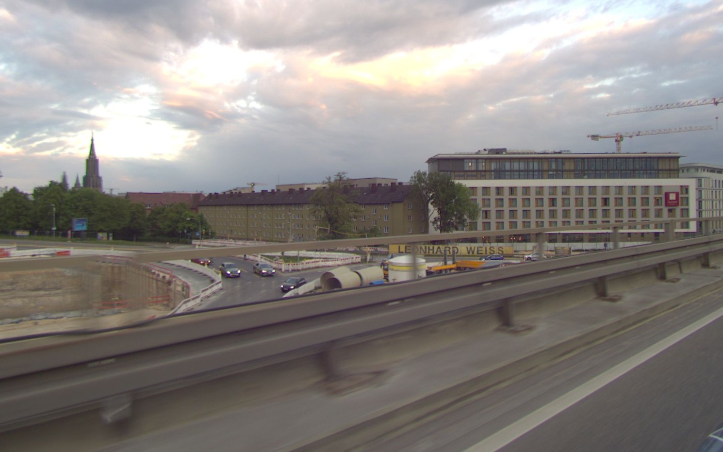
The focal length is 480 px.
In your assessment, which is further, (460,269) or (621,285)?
(460,269)

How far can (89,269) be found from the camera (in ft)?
241

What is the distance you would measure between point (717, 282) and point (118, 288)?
262 ft

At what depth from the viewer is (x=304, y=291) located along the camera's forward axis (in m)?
53.8

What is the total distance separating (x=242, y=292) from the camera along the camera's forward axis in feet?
176

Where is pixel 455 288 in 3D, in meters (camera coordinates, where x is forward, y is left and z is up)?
(57.67, -10.95, -7.01)

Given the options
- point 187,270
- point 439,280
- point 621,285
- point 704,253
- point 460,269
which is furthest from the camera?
point 460,269

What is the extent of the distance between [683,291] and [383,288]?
5130 cm

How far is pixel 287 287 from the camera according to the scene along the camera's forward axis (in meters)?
54.7

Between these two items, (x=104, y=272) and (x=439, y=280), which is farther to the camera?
(x=104, y=272)

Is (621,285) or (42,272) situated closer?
(621,285)

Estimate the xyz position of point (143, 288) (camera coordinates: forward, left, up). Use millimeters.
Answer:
(68070, 31281, -8572)

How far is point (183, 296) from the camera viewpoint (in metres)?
52.5

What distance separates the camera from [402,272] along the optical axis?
30399 mm

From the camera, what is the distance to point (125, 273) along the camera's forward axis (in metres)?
73.7

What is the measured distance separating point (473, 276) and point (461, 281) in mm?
5679

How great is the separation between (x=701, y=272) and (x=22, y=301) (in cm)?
8065

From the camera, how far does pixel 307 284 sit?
179ft

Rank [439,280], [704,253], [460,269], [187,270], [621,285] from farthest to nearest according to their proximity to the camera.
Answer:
[460,269], [187,270], [439,280], [704,253], [621,285]

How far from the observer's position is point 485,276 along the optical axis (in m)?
67.5

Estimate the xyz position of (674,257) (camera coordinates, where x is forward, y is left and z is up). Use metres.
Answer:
(8.34, -5.20, -0.50)

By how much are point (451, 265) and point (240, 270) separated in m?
30.5

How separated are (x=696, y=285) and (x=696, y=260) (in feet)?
8.15
